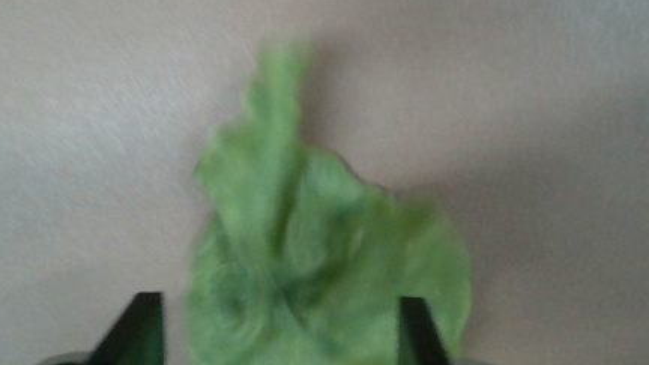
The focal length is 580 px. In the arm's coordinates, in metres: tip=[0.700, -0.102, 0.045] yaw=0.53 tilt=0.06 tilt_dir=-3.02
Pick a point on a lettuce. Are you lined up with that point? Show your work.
Lettuce: pixel (307, 254)
Going straight down, the gripper lands at: (293, 291)
Gap right in the picture ≈ 0.005 m
Gap up in the picture ≈ 0.013 m
Picture right, in the arm's axes = (cos(yaw), sin(yaw)) = (cos(0.53), sin(0.53)) = (0.863, 0.506)
Picture up, in the arm's axes = (-sin(yaw), cos(yaw)) = (-0.506, 0.863)
Move = gap right × picture right + gap up × picture up = 0.005 × (0.863, 0.506) + 0.013 × (-0.506, 0.863) = (-0.002, 0.014) m
Target = tip + move = (0.700, -0.102) + (-0.002, 0.014) = (0.698, -0.088) m
Length of the move = √((-0.002)² + 0.014²) = 0.014 m
Lined up (within 0.02 m)? 0.014 < 0.02, so yes
